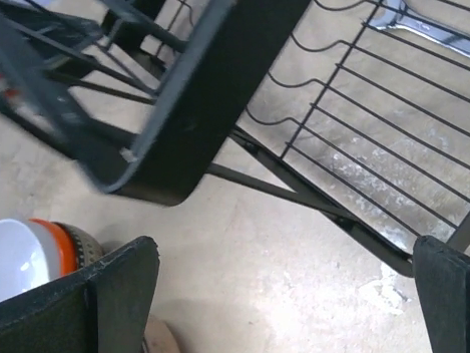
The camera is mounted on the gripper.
- how far from the white bowl at x=17, y=258 are the gripper tips right now
- 38.7 cm
